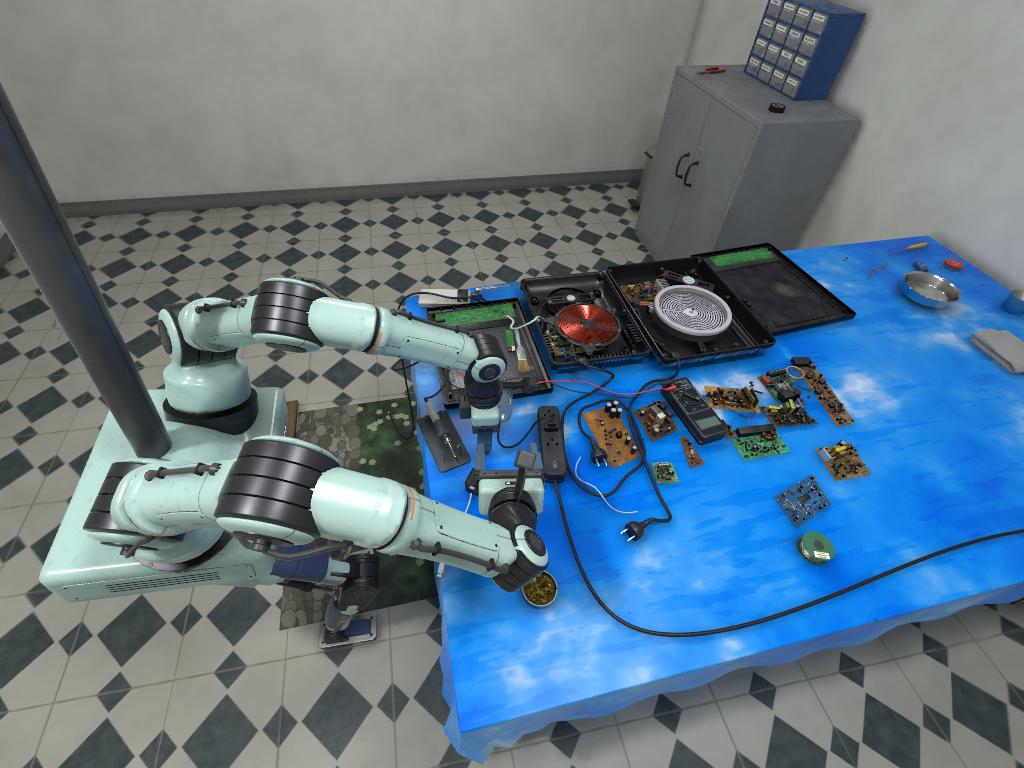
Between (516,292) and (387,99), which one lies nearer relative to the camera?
(516,292)

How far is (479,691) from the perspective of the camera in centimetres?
71.7

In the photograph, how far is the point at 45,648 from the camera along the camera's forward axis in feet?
4.382

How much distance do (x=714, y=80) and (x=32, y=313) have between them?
3360mm

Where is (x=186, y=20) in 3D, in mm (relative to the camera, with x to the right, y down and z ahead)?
(-1575, -1759, 2306)

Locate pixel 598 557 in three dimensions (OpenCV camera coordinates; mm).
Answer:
(157, 314, 864)

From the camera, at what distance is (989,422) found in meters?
1.123

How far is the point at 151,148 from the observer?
104.68 inches

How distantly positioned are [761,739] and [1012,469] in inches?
35.45

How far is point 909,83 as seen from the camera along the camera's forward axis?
68.04 inches

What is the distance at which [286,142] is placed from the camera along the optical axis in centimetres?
278.6

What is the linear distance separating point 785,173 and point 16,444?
321.1 cm

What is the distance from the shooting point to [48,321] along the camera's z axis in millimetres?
2219

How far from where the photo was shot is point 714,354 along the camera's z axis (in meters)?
1.160

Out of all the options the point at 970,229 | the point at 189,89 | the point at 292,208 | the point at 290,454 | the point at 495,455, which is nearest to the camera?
the point at 290,454

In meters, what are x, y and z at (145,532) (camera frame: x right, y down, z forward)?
(-0.426, 0.172, 0.553)

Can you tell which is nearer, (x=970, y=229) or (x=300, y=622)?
(x=300, y=622)

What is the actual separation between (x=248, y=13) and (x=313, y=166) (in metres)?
0.759

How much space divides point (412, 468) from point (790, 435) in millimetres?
1236

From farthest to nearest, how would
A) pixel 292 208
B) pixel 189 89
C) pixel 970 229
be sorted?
1. pixel 292 208
2. pixel 189 89
3. pixel 970 229

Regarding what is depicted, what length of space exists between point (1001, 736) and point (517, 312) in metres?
1.750

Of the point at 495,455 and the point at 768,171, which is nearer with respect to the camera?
the point at 495,455

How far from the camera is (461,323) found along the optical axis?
125.8 centimetres
